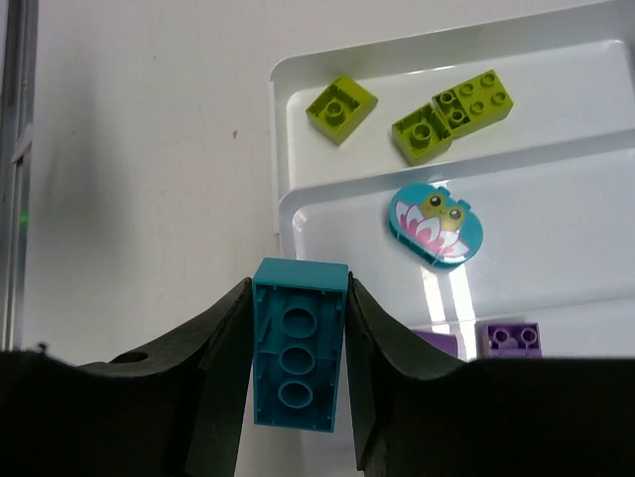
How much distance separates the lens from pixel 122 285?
325mm

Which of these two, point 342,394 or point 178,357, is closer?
point 178,357

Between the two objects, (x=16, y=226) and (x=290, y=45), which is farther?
(x=16, y=226)

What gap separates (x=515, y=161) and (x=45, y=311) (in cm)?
39.8

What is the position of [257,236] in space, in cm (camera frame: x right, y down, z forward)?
(-4.8, -0.7, 31.1)

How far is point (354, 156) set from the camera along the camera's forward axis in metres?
0.305

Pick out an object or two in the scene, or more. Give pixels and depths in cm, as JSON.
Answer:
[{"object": "white tray", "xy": [283, 71], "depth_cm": 29.4}, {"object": "teal-blue lego", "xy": [297, 349], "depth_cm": 14.0}]

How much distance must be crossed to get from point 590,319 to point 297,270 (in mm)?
222

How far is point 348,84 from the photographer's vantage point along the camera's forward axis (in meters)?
0.296

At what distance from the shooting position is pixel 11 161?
381 millimetres

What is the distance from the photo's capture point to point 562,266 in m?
0.260

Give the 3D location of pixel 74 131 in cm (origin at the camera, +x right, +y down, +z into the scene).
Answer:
(-23.2, -10.7, 36.7)

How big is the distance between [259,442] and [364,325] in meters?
0.227

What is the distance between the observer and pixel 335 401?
144 mm

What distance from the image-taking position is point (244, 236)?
31.3 cm

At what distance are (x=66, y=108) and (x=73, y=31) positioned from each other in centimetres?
8.7

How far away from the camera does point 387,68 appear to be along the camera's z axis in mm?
302

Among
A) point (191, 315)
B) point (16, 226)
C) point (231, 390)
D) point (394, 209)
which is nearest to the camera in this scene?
point (231, 390)
